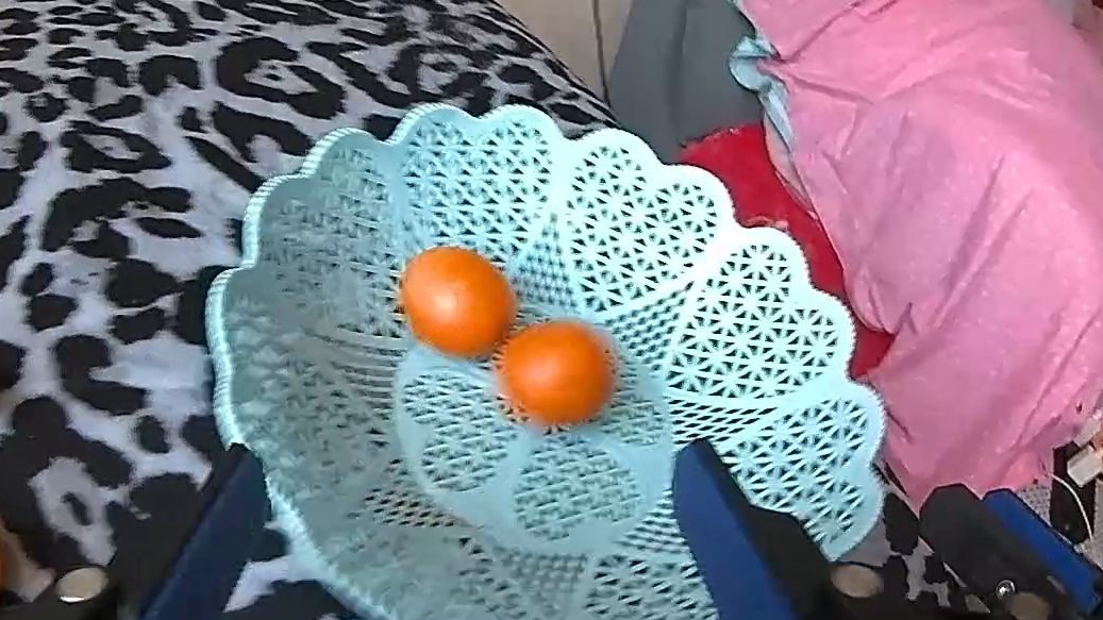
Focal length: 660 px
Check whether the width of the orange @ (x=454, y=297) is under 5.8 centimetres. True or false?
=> true
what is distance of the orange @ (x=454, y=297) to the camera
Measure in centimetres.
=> 21.9
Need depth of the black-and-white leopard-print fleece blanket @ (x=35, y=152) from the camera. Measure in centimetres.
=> 25.3
